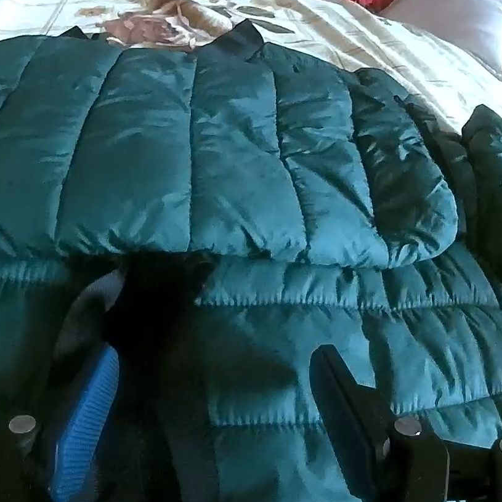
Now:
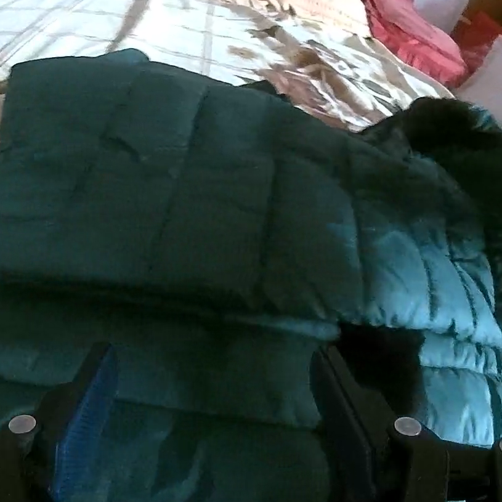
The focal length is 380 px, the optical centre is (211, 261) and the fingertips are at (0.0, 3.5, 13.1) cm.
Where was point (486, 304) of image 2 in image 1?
[356, 209]
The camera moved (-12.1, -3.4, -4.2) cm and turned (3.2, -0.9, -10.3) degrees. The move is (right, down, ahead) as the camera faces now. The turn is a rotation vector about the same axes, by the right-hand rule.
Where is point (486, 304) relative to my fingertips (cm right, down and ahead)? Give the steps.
Same point in image 1: (356, 209)
Lens distortion: too large to triangulate
Depth ≈ 21.1 cm
Right of the camera ≈ 19.0 cm
Down from the camera ≈ 3.0 cm
From the fingertips = (right, down, depth) - fingertips = (19.0, 3.0, 21.1) - (0.0, 3.5, 13.1) = (19.0, -0.5, 8.0) cm
Between the fingers? no
